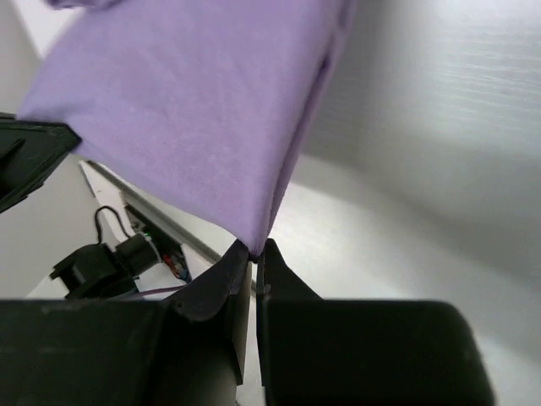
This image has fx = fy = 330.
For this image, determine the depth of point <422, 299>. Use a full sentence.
In this image, the depth of point <422, 299> is roughly 21.5 cm.
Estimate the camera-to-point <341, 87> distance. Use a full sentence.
Point <341, 87> has a depth from the camera of 18.4 cm.
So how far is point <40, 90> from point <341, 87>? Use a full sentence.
A straight line from point <40, 90> to point <341, 87> would be 23.0 cm long.
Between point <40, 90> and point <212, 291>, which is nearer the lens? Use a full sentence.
Of point <212, 291> and point <40, 90>, the lower depth value goes to point <212, 291>.
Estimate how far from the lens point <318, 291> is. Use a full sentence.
Measured from the camera, point <318, 291> is 30.4 cm away.
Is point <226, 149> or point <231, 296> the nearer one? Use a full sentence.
Of the two, point <226, 149> and point <231, 296>, the one nearest the camera is point <231, 296>.
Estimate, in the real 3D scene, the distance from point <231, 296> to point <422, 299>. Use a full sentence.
Measured in 3D, the distance from point <231, 296> to point <422, 299> is 17.8 cm.
